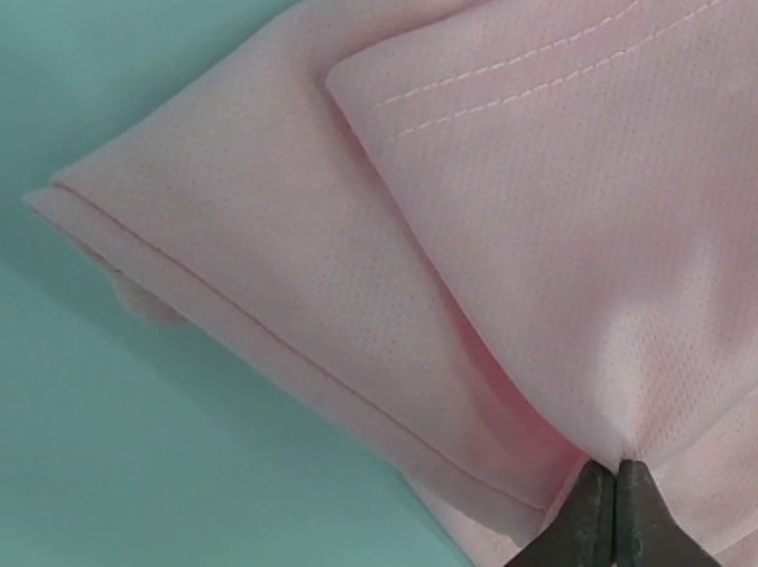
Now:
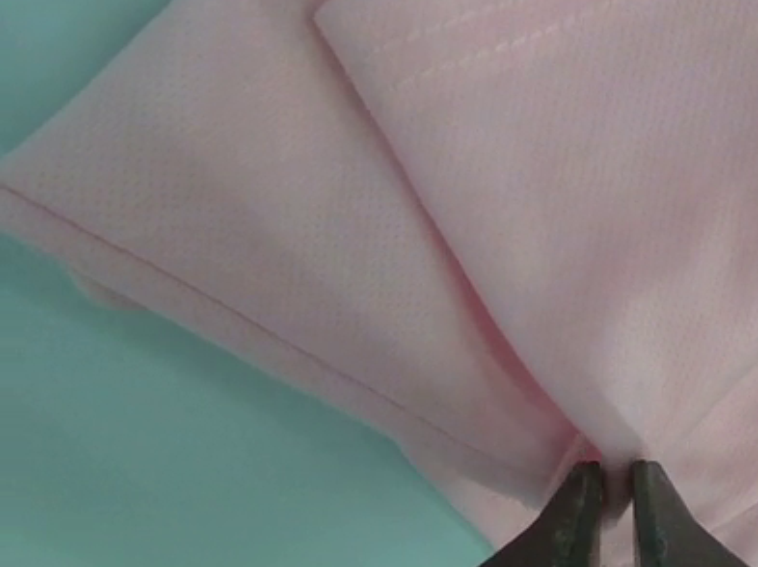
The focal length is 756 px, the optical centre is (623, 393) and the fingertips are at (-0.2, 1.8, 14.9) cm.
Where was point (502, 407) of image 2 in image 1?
[493, 436]
